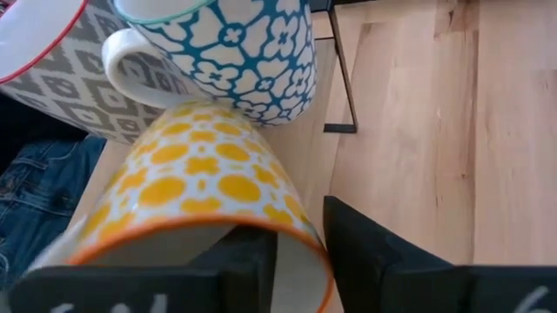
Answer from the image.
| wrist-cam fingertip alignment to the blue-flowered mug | 1 inch left; 2 inches up |
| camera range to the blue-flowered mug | 5 inches |
